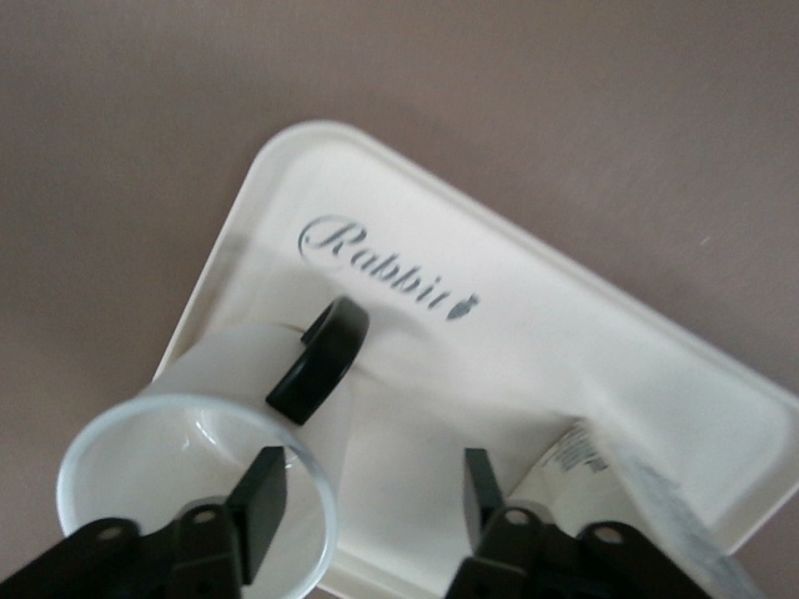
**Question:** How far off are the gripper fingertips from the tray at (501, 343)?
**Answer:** 3.8 inches

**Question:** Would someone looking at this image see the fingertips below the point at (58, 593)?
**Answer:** no

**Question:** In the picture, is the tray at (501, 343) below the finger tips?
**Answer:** no

